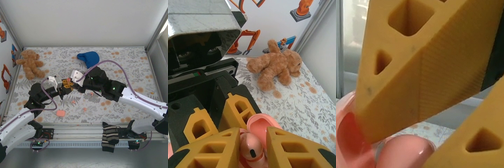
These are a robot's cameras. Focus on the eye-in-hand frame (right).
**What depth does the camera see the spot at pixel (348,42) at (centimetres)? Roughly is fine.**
It's roughly 93 centimetres from the lens.

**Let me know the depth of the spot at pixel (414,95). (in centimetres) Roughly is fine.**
Approximately 8 centimetres.

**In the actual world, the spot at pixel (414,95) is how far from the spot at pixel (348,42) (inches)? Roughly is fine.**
Straight line: 35 inches.

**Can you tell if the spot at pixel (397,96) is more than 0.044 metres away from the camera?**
Yes

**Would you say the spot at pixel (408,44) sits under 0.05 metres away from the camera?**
No

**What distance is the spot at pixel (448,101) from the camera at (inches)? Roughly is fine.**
4 inches, roughly.

